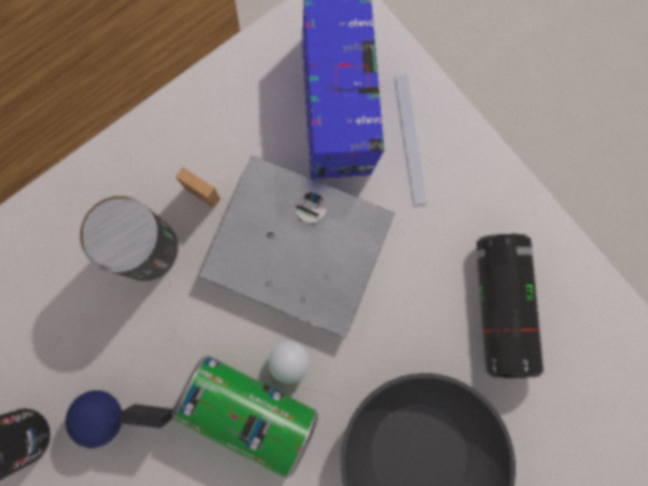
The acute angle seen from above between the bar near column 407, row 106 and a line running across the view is 83°.
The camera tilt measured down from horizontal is 83°.
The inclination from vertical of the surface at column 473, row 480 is 48°.
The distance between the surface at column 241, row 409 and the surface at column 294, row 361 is 6.7 centimeters.
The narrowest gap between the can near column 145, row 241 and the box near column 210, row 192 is 3.9 centimeters.
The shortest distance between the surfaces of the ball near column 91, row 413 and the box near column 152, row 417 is 0.5 centimeters.
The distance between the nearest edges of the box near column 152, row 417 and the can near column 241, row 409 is 0.5 centimeters.
